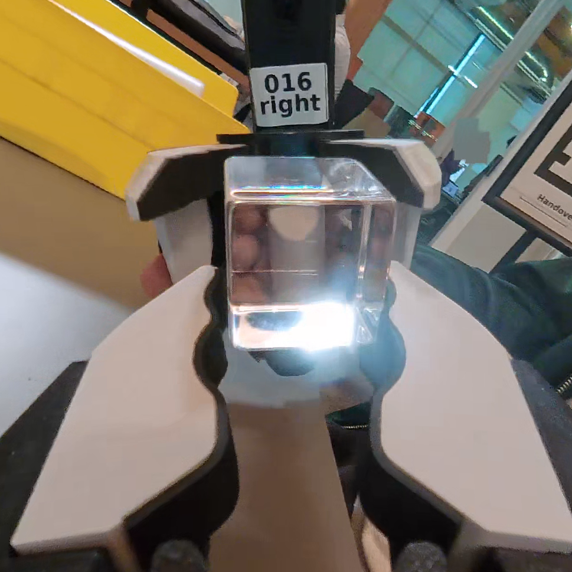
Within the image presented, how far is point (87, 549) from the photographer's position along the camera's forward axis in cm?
6.1

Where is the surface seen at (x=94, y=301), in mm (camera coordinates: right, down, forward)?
(-103, 9, 263)

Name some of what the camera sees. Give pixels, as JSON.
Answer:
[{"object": "clear cube", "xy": [308, 257]}]

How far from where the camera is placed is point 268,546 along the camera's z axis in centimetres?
19.5

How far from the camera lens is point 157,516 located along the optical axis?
2.56 inches

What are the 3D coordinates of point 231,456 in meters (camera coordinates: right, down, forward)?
(-0.009, 0.028, 0.078)

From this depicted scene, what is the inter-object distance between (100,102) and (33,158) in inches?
2.65

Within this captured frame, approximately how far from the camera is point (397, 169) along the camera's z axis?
14.0cm

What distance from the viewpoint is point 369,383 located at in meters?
0.294

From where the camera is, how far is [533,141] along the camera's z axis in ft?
2.892

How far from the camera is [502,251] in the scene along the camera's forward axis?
304.4 cm

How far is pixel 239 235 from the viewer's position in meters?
0.106
